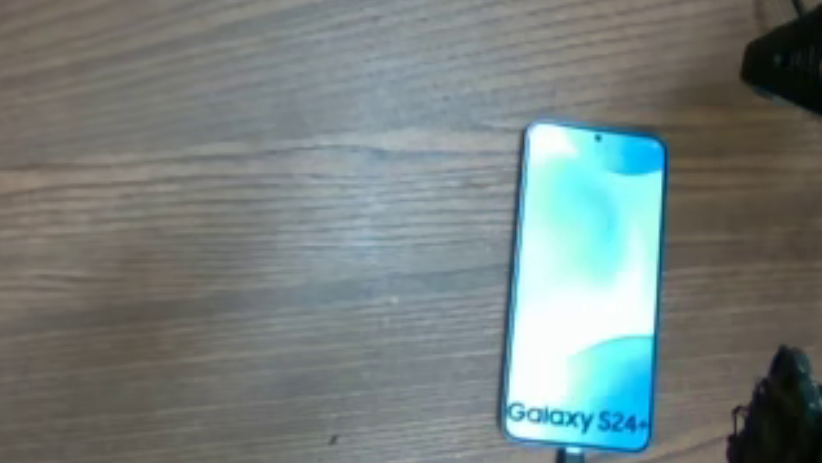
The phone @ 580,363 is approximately 2.9 inches in width.
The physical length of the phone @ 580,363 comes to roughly 6.1 inches.
